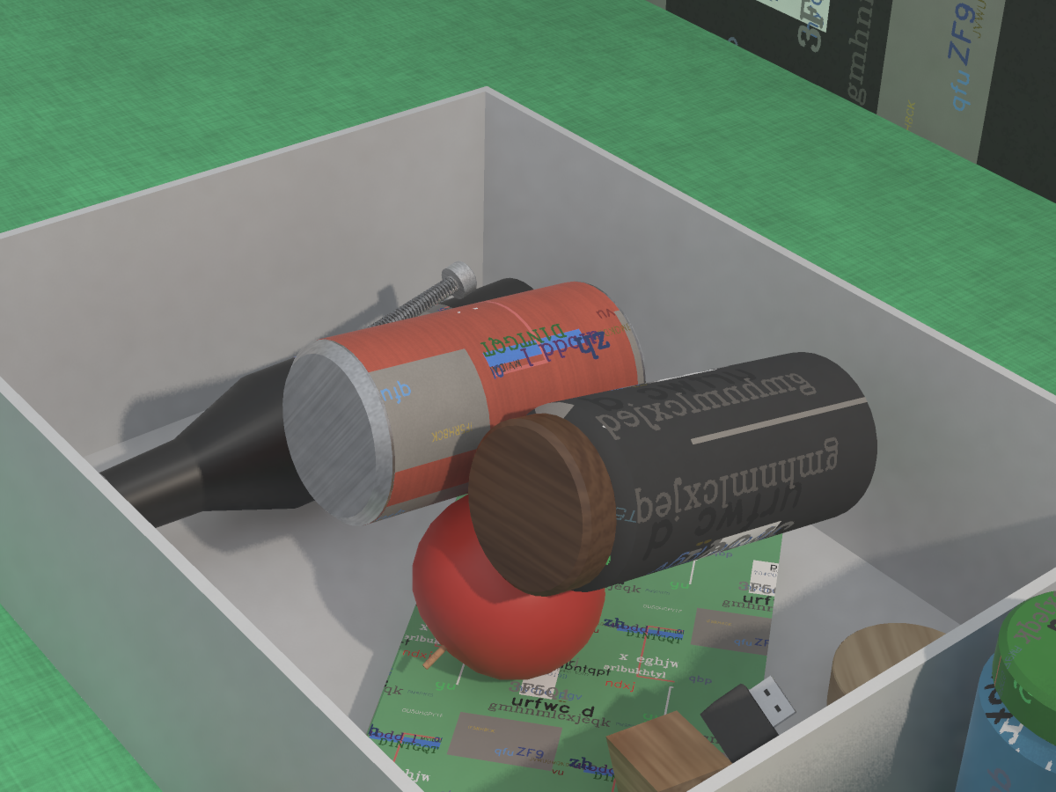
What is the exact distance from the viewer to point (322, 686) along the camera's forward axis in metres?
0.694

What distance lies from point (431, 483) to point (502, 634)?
2.30 inches

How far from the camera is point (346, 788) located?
0.520 meters

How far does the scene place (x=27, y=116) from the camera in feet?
3.648

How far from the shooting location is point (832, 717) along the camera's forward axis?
51.9 centimetres

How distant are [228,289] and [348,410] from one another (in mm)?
226

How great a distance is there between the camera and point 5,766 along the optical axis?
660mm

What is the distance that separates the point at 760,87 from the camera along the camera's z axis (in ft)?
3.859

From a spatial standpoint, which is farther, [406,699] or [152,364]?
[152,364]

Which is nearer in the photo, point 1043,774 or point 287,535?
point 1043,774

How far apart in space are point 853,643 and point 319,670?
0.203 m

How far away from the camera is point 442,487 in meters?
0.634

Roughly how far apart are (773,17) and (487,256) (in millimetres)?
376

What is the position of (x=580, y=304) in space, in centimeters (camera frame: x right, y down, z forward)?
(1.9, -3.4, 67.4)

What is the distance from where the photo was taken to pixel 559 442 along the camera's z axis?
1.905ft

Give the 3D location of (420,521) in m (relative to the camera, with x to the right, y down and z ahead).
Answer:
(-0.046, 0.053, 0.782)

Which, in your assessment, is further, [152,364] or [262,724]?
[152,364]
